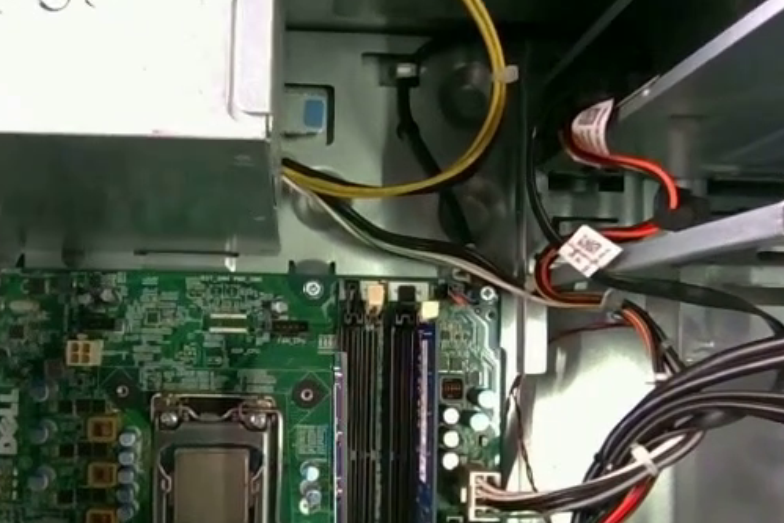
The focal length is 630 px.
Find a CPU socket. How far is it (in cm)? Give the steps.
Pixel: (212, 440)
Opposite edges: (154, 482), (272, 484)
Apparent span = sqrt((272 - 154)^2 + (484 - 482)^2) = 118 px
True span ≈ 4.7 cm
Distance = focal length * true span / apparent span = 630 * 4.7 / 118 = 25.1 cm
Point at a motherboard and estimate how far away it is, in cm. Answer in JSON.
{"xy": [150, 440], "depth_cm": 25.3}
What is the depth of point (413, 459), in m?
0.247
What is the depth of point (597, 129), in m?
0.203
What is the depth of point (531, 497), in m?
0.219
